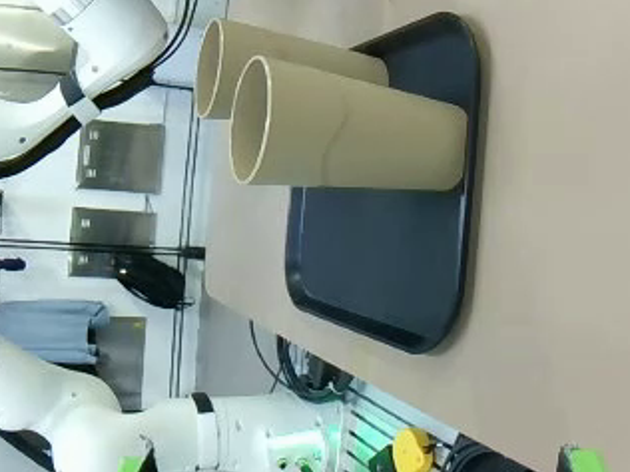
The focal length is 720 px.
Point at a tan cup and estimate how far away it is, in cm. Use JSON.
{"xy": [308, 128], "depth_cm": 44.4}
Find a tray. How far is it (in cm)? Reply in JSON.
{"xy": [377, 257], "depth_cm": 63.3}
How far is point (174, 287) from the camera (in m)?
4.29
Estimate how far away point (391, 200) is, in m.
0.62
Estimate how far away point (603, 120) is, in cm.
39.5
